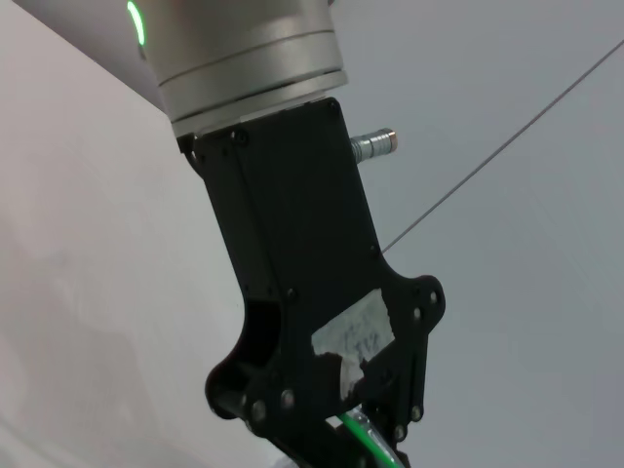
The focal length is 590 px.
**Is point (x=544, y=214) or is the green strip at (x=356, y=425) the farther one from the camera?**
point (x=544, y=214)

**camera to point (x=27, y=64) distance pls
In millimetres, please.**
Point (x=27, y=64) sits about 419 millimetres away.

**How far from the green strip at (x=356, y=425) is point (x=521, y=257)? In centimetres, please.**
It's about 30.8 centimetres.

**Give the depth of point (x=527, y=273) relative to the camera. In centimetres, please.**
It's 44.7 centimetres away.

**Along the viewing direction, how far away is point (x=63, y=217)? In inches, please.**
Roughly 13.1 inches.

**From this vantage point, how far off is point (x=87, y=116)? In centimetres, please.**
The depth is 42.5 centimetres.

